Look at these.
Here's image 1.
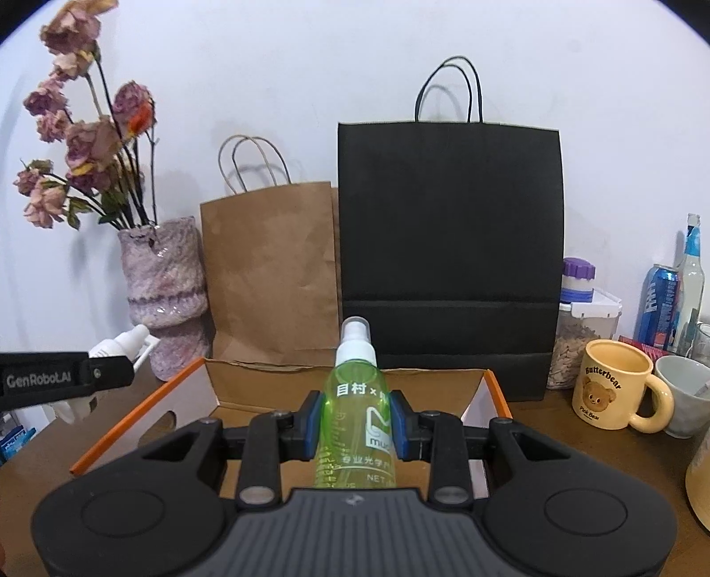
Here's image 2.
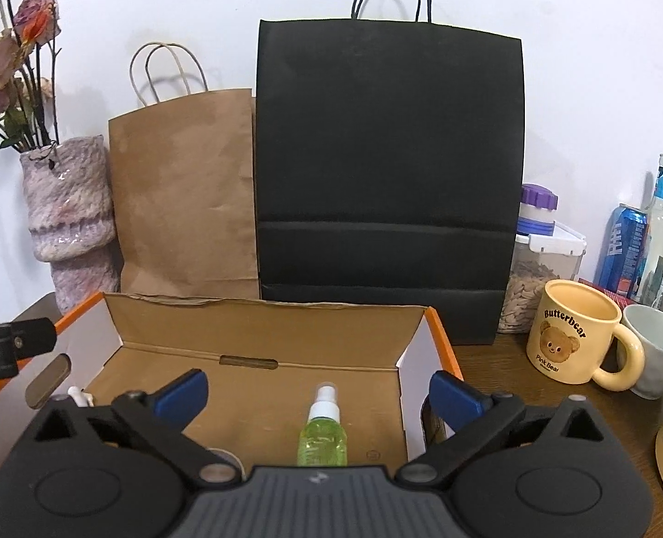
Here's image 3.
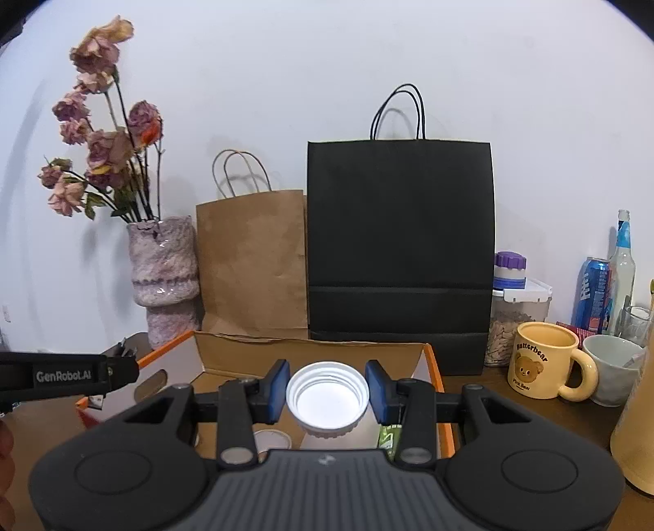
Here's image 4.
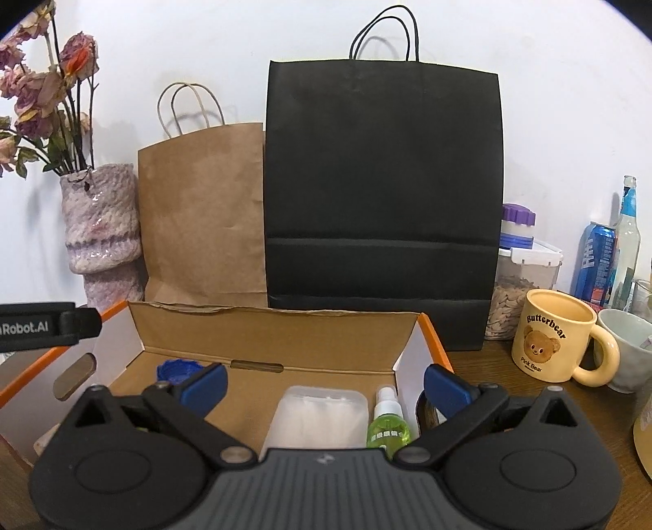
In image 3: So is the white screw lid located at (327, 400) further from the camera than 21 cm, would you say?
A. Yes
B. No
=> B. No
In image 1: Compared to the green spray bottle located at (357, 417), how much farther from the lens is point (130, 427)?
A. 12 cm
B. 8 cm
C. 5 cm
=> A. 12 cm
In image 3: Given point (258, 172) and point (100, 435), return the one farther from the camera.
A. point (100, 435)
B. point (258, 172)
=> B. point (258, 172)
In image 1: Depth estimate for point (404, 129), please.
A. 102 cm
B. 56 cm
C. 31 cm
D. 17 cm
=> C. 31 cm
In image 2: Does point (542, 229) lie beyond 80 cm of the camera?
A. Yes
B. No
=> B. No
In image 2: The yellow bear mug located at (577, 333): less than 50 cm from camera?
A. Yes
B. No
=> A. Yes
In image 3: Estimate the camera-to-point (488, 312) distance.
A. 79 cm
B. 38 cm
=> B. 38 cm
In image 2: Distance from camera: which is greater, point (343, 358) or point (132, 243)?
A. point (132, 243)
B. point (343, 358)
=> A. point (132, 243)
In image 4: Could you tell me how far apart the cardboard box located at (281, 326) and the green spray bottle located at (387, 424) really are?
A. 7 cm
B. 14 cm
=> B. 14 cm
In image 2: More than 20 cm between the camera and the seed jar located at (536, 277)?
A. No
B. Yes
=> B. Yes
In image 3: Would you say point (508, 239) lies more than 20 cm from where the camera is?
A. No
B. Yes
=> B. Yes
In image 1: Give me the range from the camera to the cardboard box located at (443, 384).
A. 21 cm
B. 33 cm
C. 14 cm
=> B. 33 cm
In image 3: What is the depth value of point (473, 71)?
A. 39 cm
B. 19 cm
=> A. 39 cm
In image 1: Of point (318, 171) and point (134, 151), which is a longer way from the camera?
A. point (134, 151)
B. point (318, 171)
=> B. point (318, 171)
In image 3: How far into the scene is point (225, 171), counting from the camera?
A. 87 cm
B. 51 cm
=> B. 51 cm
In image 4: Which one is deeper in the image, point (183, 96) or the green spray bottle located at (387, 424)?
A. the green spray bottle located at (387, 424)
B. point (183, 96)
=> B. point (183, 96)
